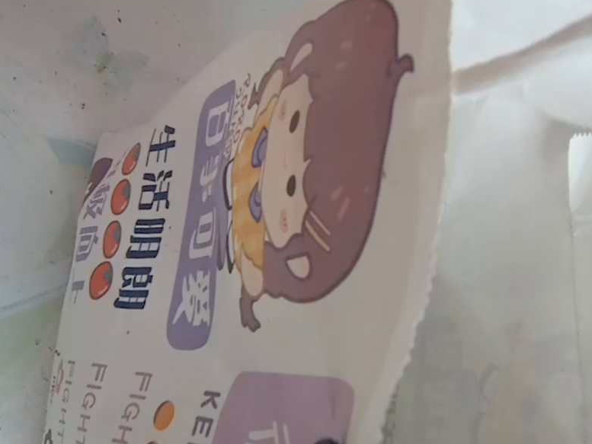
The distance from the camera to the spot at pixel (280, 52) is 5.8 inches.
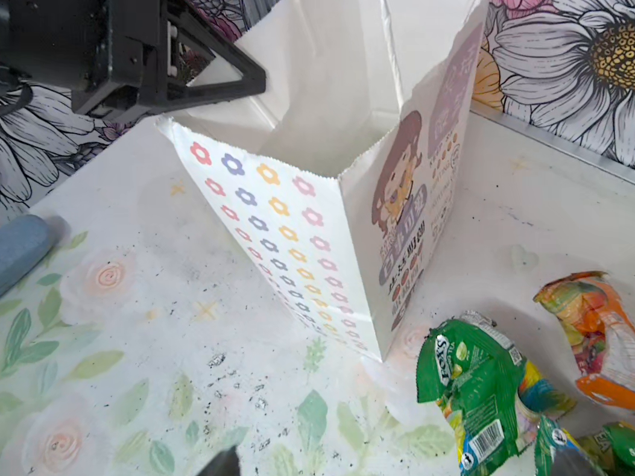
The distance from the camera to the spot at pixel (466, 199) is 19.6 inches.
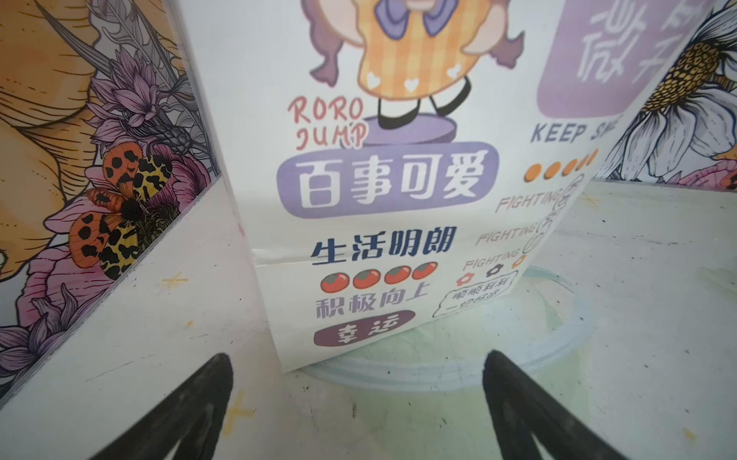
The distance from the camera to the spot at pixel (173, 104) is 14.0 inches.
